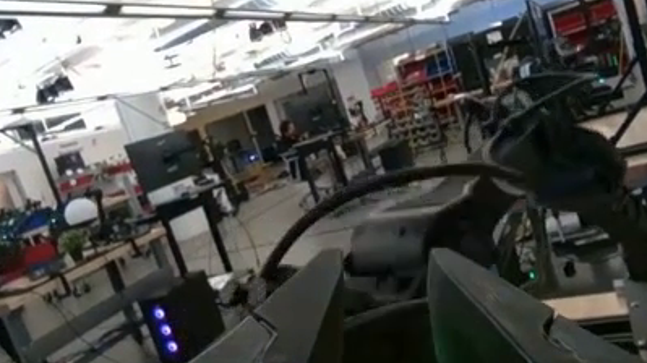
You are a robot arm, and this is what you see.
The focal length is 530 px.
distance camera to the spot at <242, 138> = 6.23 m
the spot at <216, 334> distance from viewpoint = 3.84 m
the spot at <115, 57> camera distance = 5.68 m
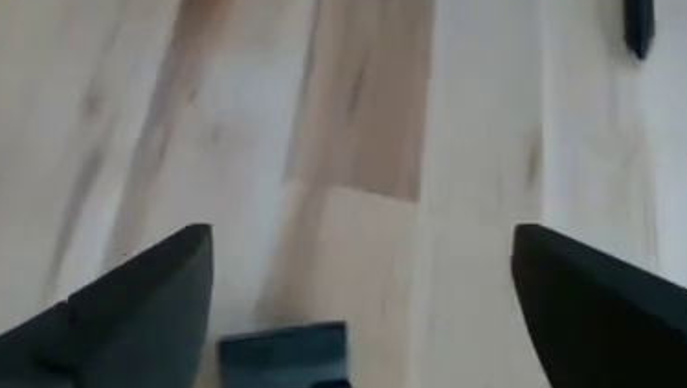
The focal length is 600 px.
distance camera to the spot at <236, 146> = 0.18 m
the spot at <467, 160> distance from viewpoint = 0.20 m
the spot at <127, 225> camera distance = 0.16 m
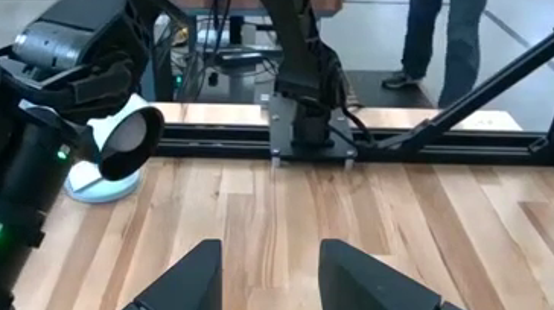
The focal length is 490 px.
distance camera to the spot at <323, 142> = 0.74 m
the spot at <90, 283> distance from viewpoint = 0.51 m
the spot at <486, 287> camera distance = 0.54 m
